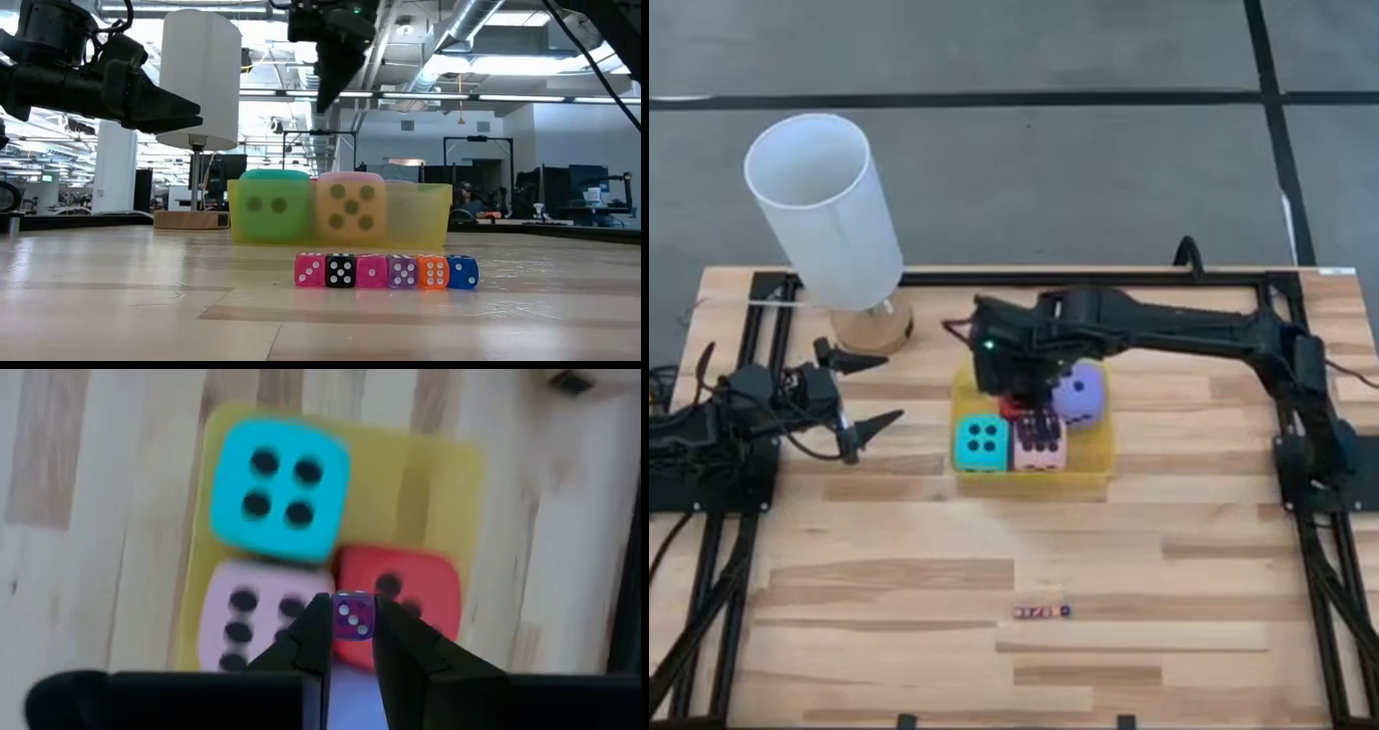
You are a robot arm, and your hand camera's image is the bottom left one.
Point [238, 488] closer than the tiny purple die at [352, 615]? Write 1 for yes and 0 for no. 0
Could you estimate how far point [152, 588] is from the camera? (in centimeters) Roughly 26.5 cm.
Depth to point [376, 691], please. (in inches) Estimated at 8.0 in.
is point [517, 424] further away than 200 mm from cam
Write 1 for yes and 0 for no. 1
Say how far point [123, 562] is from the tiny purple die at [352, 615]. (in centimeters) Approximately 23.3 cm.
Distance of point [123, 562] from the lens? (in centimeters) That's 26.2 cm.
